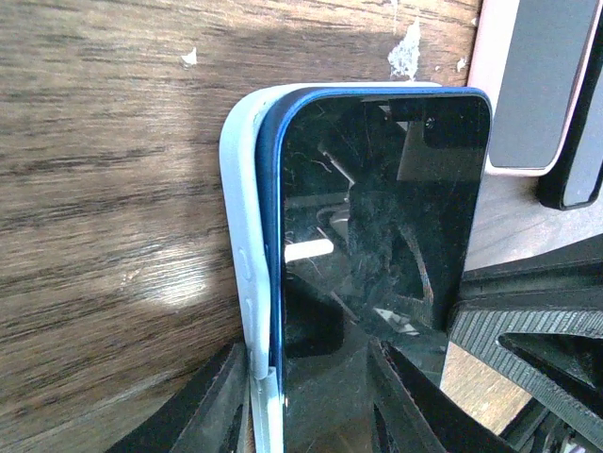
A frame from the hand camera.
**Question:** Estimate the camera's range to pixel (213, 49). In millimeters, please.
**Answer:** 73 mm

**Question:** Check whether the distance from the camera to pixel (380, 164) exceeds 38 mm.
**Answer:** yes

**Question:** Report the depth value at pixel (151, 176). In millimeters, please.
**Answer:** 72 mm

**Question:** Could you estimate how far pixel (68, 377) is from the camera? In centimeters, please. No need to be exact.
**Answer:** 7 cm

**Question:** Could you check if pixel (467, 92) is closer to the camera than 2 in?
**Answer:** no

